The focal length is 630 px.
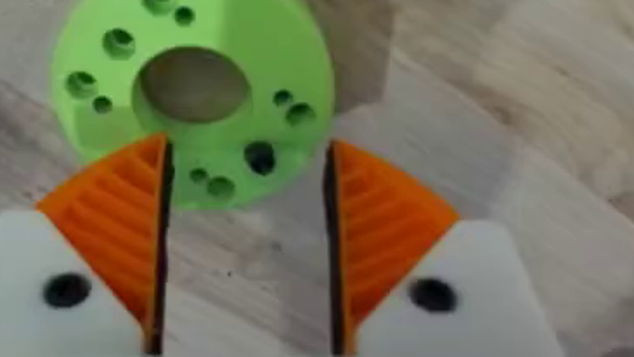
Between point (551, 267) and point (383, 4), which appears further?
point (551, 267)

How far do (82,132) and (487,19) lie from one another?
13.6 cm

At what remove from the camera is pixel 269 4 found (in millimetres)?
178

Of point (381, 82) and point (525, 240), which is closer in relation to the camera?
point (381, 82)

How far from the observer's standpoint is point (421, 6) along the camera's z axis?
0.668 ft

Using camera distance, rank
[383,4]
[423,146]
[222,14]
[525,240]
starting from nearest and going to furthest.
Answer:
[222,14]
[383,4]
[423,146]
[525,240]

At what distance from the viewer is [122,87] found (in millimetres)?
188

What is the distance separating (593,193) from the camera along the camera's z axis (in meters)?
0.253

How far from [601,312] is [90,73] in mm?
232

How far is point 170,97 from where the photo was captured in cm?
21.0

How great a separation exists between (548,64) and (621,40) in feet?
0.075

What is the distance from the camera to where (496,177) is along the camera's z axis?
24.6 centimetres

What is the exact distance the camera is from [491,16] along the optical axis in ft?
0.682

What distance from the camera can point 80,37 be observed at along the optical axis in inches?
7.00

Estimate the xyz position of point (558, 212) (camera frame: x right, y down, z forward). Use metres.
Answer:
(0.090, 0.012, 0.258)

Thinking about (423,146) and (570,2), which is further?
(423,146)

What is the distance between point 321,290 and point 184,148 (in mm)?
99

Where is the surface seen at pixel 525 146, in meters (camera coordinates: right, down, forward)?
(0.073, -0.012, 0.238)

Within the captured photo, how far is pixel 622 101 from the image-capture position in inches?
9.08

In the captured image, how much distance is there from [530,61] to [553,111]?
2.3 centimetres

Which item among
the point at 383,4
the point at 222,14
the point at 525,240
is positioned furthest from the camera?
the point at 525,240

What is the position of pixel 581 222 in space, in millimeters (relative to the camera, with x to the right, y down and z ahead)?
(100, 16, 261)

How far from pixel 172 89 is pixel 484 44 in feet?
0.340
